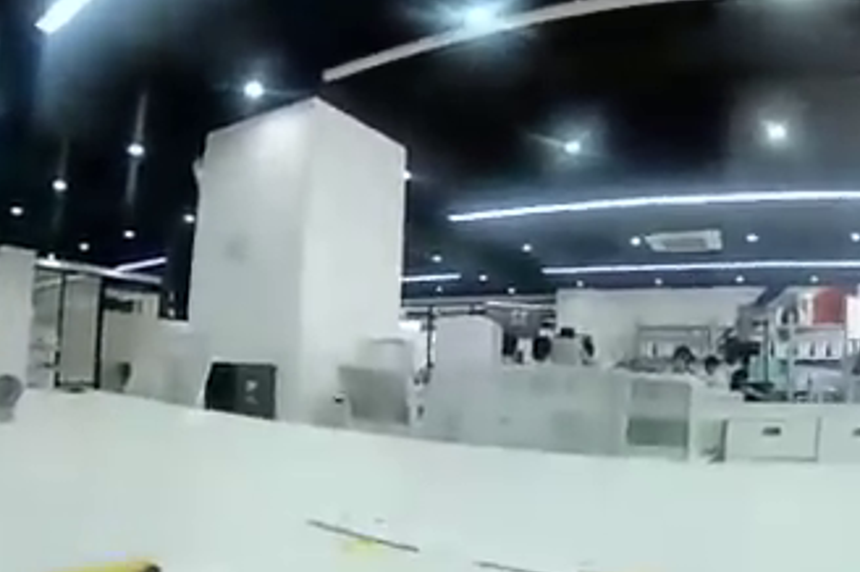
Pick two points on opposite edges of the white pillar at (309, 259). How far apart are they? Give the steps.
True size ≈ 141.6 cm
Edge pixels: (194, 254), (401, 264)
Size in pixels = √((401 − 194)² + (264 − 254)²) = 207 px
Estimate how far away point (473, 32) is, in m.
2.595
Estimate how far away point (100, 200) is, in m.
4.476
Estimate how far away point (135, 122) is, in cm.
354.7
